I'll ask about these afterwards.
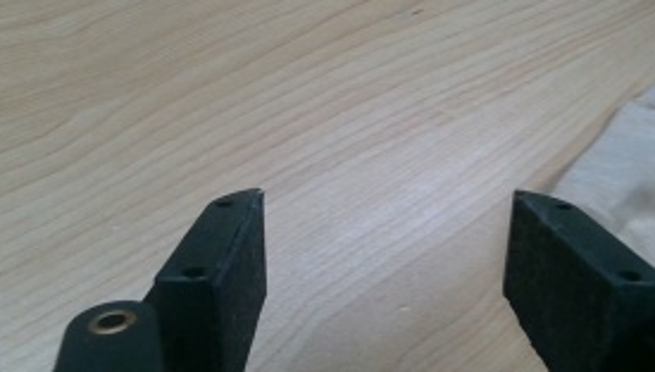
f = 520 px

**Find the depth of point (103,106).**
7.9 inches

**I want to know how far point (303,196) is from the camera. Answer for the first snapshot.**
7.0 inches

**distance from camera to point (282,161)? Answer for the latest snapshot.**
7.3 inches

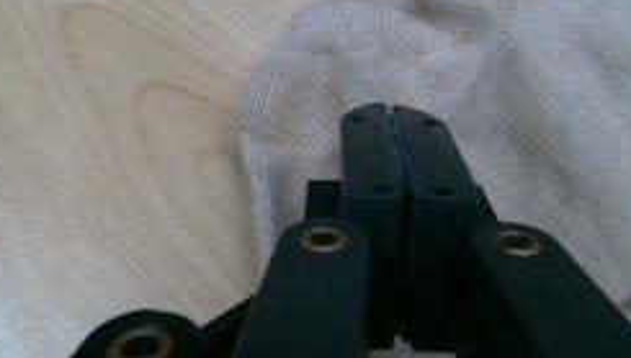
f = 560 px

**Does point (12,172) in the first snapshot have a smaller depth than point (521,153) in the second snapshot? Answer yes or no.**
No

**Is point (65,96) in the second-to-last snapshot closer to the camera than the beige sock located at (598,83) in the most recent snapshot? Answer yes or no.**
No

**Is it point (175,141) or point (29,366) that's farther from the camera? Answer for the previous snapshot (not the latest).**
Point (175,141)

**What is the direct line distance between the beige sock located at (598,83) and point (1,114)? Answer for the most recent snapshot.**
4.7 inches

